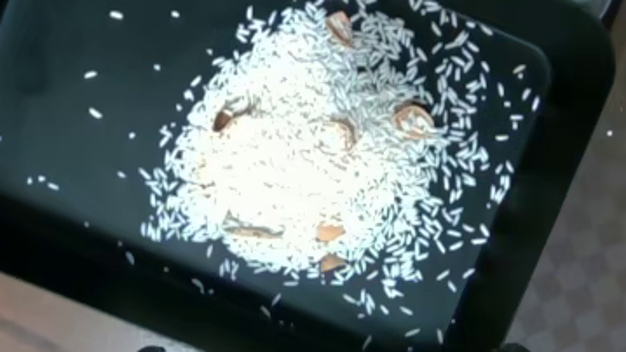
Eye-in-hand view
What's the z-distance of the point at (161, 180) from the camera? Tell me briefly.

Roughly 10.5 inches.

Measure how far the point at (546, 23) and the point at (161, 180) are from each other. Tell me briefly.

~7.3 inches

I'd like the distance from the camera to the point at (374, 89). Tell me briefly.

Roughly 10.3 inches from the viewpoint.

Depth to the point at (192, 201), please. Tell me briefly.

10.4 inches, roughly.

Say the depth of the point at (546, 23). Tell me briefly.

That's 9.4 inches.

